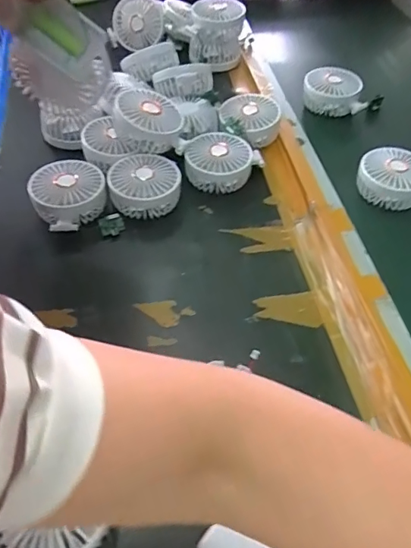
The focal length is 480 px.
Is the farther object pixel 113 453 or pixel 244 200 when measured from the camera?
pixel 244 200

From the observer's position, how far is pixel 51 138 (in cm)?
70.4

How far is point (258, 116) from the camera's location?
69.0cm

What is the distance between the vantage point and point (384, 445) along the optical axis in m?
0.214

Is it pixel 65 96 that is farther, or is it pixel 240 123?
pixel 240 123

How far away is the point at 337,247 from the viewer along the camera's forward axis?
56.9 cm

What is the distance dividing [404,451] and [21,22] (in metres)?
0.402

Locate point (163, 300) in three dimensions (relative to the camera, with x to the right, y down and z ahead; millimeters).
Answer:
(-46, 29, 526)

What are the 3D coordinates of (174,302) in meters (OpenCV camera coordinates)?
(-0.034, 0.031, 0.522)

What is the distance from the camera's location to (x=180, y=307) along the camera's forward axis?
520 millimetres

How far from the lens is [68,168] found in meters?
0.613

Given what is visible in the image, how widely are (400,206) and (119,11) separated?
0.639 m

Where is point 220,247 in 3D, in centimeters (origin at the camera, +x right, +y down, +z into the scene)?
(1.8, -3.2, 58.4)

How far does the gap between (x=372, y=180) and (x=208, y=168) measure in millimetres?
213

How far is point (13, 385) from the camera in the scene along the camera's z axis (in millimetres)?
152

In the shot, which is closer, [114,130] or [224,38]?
[114,130]

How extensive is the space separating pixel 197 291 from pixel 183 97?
13.23 inches

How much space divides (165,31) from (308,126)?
336 millimetres

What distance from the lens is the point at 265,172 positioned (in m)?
0.673

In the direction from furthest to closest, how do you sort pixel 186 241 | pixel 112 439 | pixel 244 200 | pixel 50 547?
pixel 244 200, pixel 186 241, pixel 50 547, pixel 112 439

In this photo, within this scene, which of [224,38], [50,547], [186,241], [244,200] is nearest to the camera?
[50,547]

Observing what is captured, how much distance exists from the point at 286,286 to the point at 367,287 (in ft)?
0.289

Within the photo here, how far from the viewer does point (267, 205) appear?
2.083 feet
